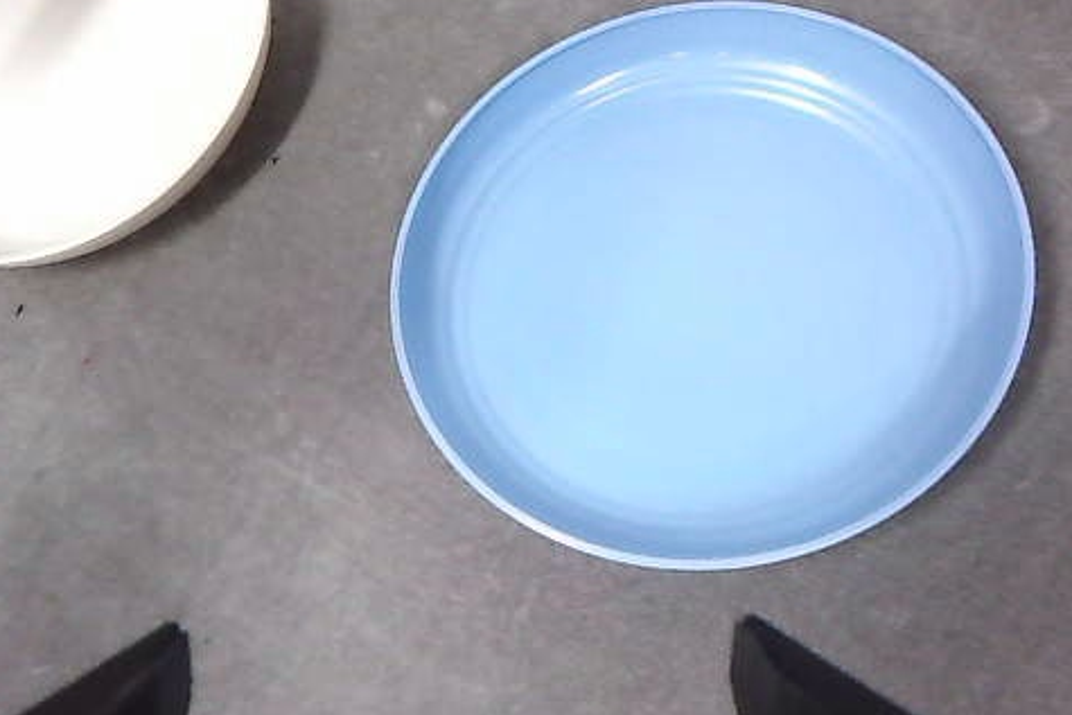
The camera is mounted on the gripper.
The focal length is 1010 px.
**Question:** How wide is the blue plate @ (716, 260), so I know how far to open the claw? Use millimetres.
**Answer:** About 200mm.

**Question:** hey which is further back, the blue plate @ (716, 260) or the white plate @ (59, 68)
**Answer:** The white plate.

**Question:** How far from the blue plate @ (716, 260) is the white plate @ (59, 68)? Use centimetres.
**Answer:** About 30.0cm.

